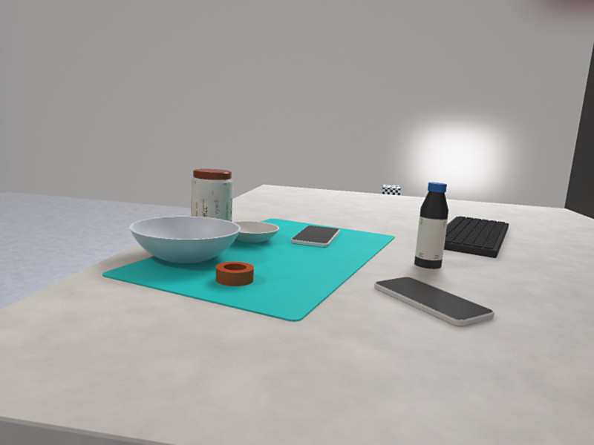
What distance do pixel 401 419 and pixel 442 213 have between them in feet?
1.492

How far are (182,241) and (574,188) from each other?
1.446m

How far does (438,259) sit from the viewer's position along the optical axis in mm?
762

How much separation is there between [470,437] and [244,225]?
0.639 meters

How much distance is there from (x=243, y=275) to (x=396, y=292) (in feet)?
0.677

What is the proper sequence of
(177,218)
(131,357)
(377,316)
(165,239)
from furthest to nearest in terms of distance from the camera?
(177,218) > (165,239) > (377,316) > (131,357)

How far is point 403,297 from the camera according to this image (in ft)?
1.966

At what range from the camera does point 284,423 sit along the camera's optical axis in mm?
338

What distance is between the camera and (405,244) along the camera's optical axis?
3.040ft

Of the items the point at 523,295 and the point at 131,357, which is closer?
the point at 131,357

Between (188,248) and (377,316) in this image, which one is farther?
(188,248)

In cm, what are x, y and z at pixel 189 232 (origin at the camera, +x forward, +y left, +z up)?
(79.9, 18.7, -1.7)

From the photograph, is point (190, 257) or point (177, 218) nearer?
point (190, 257)

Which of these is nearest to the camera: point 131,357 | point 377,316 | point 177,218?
point 131,357

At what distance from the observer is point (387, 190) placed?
2.657 meters

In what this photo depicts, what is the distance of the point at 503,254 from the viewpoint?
89.1cm

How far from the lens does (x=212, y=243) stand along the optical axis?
2.197 feet

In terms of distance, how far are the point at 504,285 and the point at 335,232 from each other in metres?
0.349

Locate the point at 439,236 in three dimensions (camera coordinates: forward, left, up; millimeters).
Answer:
(753, -234, -24)

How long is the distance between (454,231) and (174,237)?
59.1 cm

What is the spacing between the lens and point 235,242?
2.768 feet

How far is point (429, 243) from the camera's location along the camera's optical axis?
75.5 cm

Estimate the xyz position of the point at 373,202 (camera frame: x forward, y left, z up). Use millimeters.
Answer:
(1469, -244, 63)
